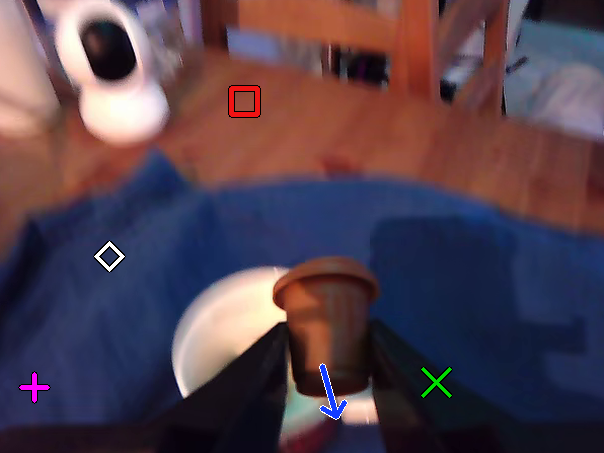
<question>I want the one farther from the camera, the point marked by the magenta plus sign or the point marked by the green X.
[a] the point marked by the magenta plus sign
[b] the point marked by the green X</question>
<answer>a</answer>
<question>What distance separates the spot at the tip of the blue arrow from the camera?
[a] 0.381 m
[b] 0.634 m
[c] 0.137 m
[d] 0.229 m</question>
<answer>d</answer>
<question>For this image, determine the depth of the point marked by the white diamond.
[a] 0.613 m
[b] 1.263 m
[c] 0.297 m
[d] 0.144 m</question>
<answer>c</answer>
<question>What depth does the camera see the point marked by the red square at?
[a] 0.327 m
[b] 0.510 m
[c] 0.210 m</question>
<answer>b</answer>
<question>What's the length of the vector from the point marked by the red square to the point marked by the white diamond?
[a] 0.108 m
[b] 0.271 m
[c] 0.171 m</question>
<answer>b</answer>
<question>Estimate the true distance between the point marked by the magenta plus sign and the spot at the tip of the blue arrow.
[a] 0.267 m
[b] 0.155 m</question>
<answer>b</answer>
